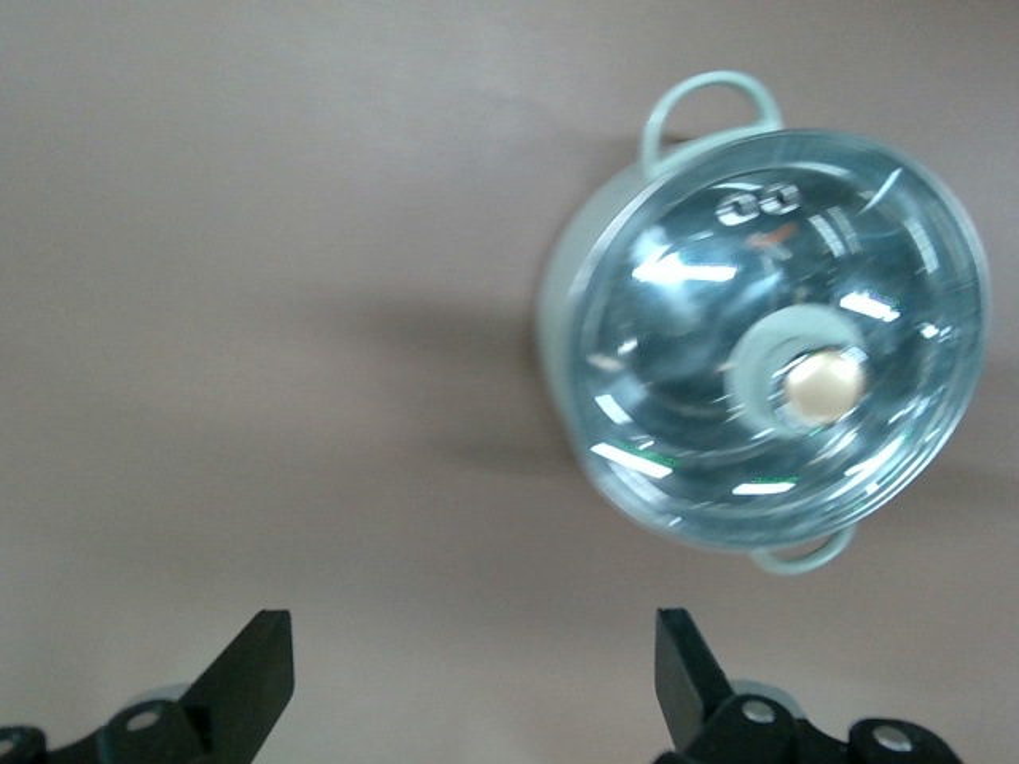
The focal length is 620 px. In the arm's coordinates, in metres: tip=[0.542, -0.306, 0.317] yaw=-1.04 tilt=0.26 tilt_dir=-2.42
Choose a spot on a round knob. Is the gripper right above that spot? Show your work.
Round knob: pixel (825, 382)
Where the gripper would land: (479, 329)
Offset right in the image ≈ 0.163 m
Offset up in the image ≈ 0.018 m, after correcting for the viewing angle (in raw pixels, the point is below the landing spot)
Image right, in the arm's axes = (cos(yaw), sin(yaw)) = (cos(-1.04), sin(-1.04)) = (0.506, -0.862)
Image up, in the arm's axes = (-sin(yaw), cos(yaw)) = (0.862, 0.506)
Move = offset right × image right + offset up × image up = 0.163 × (0.506, -0.862) + 0.018 × (0.862, 0.506) = (0.098, -0.131) m
New position = tip + move = (0.542, -0.306) + (0.098, -0.131) = (0.640, -0.437) m
Length of the move = √(0.098² + (-0.131)²) = 0.164 m
Lined up (within 0.02 m)? 0.164 ≥ 0.02, so no
